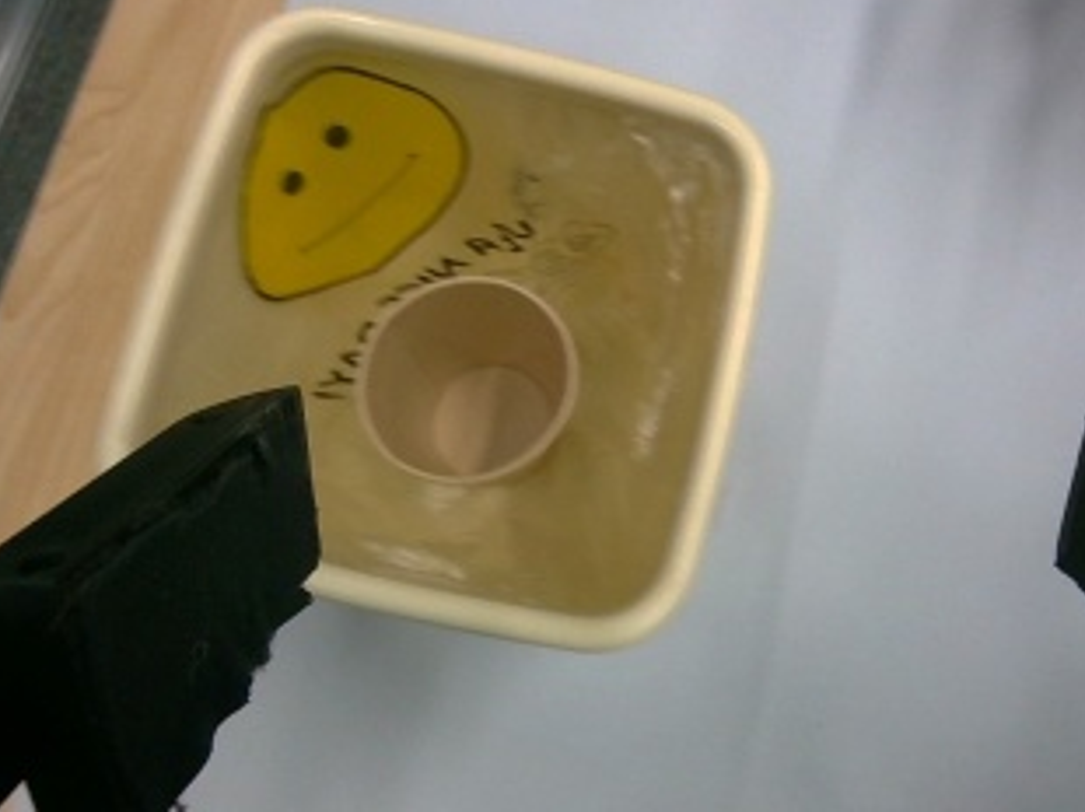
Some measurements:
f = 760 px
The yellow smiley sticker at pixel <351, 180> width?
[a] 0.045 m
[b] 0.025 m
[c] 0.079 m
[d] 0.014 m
[c]
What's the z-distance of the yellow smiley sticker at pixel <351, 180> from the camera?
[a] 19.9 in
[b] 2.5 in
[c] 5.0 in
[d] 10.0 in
[d]
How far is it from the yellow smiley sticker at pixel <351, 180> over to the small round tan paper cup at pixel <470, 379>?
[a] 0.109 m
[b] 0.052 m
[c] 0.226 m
[a]
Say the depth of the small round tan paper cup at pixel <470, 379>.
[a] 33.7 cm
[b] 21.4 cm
[a]
